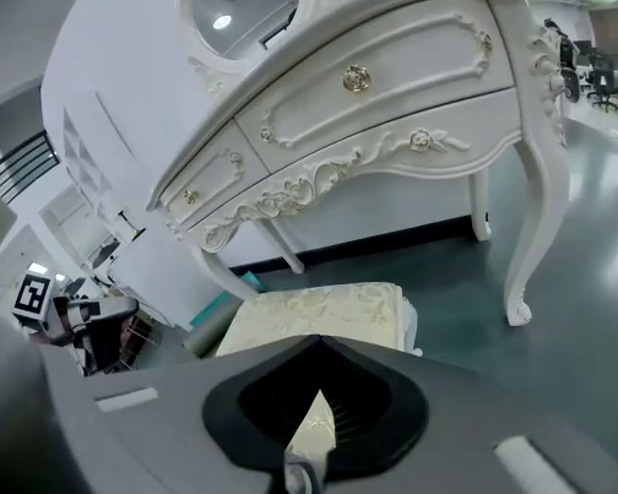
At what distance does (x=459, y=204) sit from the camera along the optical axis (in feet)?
1.904

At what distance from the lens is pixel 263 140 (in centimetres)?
27.3

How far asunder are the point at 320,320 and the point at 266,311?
4.84 inches

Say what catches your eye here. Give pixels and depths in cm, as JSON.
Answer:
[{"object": "stool", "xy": [319, 314], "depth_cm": 27.2}, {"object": "table", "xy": [383, 108], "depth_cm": 17.8}]

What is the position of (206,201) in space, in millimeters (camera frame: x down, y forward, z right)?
(-103, 393, -236)

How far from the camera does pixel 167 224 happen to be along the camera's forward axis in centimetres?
52.8

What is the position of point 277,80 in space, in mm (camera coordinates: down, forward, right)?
(-224, 198, -46)

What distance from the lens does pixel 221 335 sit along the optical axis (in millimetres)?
1021

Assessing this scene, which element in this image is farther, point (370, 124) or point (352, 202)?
point (352, 202)

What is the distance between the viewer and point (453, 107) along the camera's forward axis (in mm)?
140

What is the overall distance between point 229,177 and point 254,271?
1101 millimetres

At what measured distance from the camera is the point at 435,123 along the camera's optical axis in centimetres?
16.1

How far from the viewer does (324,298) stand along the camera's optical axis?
0.289 meters

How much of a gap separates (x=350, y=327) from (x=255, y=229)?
36.52 inches

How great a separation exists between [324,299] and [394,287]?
0.110m

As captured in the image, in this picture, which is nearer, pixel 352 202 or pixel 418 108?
pixel 418 108

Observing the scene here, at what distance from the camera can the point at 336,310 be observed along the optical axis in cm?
26.0

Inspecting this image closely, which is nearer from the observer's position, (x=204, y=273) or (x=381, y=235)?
(x=381, y=235)
